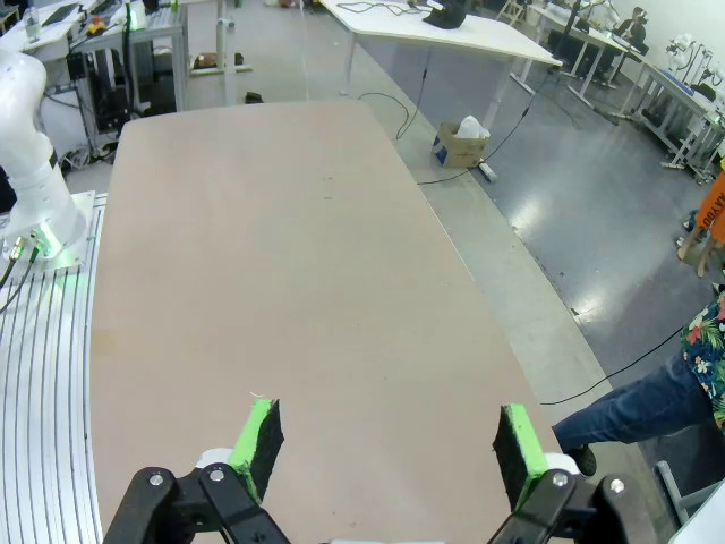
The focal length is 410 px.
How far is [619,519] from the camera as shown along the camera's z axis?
0.067 meters

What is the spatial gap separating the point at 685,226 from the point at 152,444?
3.912 m

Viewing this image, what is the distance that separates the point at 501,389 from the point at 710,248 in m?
3.054

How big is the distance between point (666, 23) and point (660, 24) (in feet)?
0.264

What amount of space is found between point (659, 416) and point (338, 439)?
3.028 feet

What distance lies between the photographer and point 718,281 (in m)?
2.389

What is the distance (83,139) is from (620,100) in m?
5.831

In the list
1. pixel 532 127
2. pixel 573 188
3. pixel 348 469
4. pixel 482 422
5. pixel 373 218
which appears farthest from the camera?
pixel 532 127

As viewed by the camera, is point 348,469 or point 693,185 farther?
point 693,185

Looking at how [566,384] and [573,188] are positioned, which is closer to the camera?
[566,384]

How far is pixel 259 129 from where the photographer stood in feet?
2.747

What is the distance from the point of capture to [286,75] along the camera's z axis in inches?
114.53

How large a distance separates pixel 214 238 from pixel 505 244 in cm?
178.4

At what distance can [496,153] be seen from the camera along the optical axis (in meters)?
2.677

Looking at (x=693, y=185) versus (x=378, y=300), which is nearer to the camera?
(x=378, y=300)

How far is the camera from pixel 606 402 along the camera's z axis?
3.541 feet

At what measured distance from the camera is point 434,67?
11.495ft

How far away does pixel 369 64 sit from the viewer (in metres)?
3.305

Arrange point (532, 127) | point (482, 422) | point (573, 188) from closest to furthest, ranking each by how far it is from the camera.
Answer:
point (482, 422) < point (573, 188) < point (532, 127)

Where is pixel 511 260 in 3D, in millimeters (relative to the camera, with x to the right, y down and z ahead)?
(775, -150, 2032)

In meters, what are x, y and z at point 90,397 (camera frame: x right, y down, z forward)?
(-0.360, 0.143, 0.441)

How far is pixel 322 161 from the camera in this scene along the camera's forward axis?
0.798 metres

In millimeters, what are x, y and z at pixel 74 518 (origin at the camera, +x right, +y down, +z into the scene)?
(-440, 350, 441)
